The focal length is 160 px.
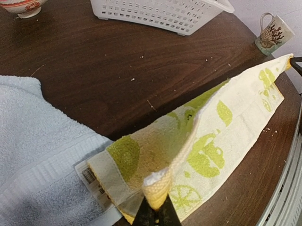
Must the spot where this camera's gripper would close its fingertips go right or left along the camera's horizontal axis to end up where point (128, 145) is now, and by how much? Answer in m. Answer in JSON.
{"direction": "left", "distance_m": 0.027}

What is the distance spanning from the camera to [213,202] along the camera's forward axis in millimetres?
169

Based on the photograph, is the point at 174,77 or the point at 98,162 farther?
the point at 174,77

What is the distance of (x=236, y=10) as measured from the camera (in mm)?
559

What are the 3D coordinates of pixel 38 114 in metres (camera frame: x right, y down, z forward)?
(-0.108, -0.003, 0.120)

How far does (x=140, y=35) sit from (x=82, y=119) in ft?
0.573

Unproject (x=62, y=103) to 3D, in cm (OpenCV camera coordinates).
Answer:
(-10.4, -1.6, 15.9)

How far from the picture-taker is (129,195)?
128 millimetres

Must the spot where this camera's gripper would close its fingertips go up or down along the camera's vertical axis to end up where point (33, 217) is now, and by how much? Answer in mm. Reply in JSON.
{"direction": "down", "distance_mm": 33}

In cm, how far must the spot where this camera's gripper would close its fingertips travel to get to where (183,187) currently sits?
7.8

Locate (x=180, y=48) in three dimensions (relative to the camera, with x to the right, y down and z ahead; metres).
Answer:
(0.047, -0.125, 0.267)

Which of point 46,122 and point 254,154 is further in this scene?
point 254,154

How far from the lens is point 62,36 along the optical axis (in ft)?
0.640

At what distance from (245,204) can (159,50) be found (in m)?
0.274

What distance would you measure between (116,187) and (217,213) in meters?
0.132

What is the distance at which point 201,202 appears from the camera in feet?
0.526

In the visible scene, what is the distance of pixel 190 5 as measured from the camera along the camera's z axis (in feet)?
0.658

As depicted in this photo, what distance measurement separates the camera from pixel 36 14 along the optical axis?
19.7cm

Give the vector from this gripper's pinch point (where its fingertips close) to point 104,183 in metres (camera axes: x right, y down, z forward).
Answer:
(-0.046, 0.005, 0.033)

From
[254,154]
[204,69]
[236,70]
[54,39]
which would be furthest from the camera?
[236,70]

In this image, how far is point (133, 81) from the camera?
0.662ft

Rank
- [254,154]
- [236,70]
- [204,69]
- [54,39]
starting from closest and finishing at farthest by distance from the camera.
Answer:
[54,39], [254,154], [204,69], [236,70]

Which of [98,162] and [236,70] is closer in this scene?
[98,162]

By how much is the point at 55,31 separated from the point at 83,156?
20.7 cm

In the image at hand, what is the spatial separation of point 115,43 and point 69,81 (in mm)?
97

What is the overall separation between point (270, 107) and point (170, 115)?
268 millimetres

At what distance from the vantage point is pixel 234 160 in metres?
0.202
